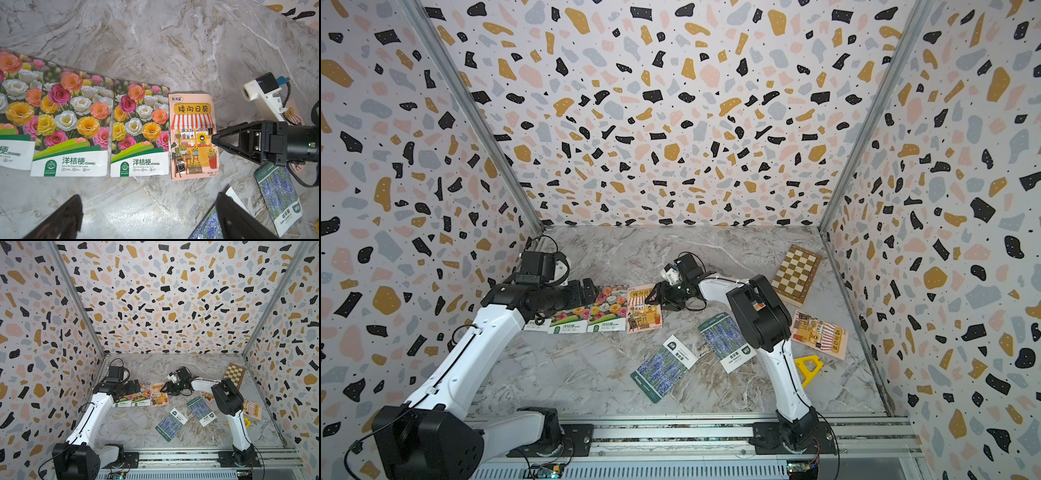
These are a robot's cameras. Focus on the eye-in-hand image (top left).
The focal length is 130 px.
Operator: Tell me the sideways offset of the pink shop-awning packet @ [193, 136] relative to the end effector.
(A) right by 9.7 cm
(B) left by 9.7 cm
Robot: A
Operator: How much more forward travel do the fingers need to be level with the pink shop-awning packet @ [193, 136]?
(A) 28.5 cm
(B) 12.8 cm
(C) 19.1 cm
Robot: C
